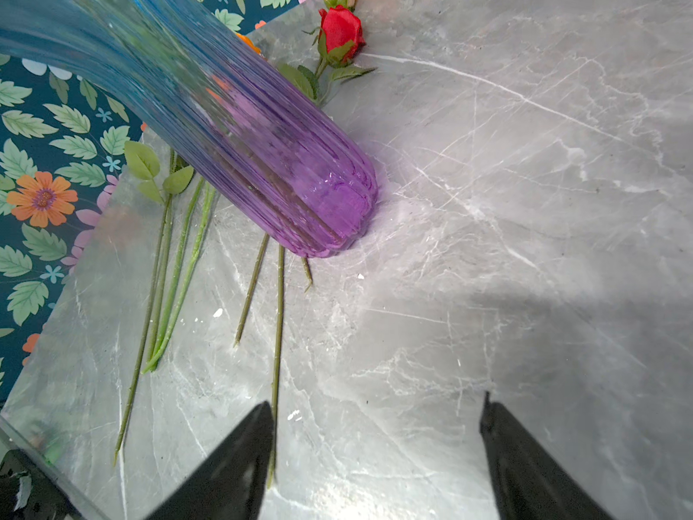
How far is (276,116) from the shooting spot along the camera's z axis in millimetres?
193

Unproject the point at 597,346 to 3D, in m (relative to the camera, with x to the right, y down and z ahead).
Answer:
(0.136, 0.044, 0.146)

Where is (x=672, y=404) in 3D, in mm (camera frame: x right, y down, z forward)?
(154, 64, 124)

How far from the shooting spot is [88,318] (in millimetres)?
503

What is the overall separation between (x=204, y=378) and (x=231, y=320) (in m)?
0.06

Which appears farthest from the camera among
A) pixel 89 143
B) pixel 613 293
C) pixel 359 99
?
pixel 89 143

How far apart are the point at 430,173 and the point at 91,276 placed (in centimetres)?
61.0

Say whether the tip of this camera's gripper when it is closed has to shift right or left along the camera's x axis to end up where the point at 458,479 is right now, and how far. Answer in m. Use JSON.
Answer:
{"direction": "right", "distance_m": 0.055}

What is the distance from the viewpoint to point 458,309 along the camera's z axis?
0.632ft

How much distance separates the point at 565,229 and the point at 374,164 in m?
0.17

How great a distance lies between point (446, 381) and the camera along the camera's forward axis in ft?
0.60

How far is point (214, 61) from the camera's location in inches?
6.86

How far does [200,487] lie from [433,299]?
0.17 metres

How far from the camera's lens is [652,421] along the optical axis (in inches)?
4.95

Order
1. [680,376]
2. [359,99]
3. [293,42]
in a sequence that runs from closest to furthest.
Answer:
1. [680,376]
2. [359,99]
3. [293,42]

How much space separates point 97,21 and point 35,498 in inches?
18.64

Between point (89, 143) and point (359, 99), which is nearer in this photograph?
point (359, 99)

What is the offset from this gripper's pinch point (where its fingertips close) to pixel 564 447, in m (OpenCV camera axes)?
(0.103, 0.043, 0.046)

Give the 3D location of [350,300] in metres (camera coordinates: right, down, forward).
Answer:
(0.005, 0.031, 0.243)

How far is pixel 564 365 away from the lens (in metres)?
0.15

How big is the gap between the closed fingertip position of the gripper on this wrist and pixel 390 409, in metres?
0.11

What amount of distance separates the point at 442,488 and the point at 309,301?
0.16 metres

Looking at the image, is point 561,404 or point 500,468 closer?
point 500,468

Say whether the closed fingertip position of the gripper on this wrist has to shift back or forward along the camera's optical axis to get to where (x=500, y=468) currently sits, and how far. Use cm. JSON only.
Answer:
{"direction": "back", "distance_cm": 2.0}

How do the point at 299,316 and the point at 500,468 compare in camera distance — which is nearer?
the point at 500,468

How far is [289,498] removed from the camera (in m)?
0.22

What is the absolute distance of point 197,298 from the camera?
0.36m
